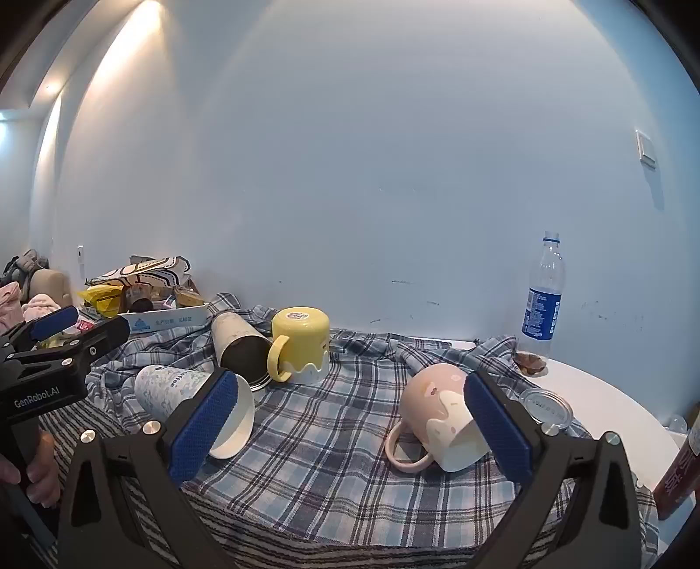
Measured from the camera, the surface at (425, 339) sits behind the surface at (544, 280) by seven inches.
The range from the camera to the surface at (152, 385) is eight inches.
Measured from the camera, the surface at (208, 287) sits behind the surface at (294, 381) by ten inches.
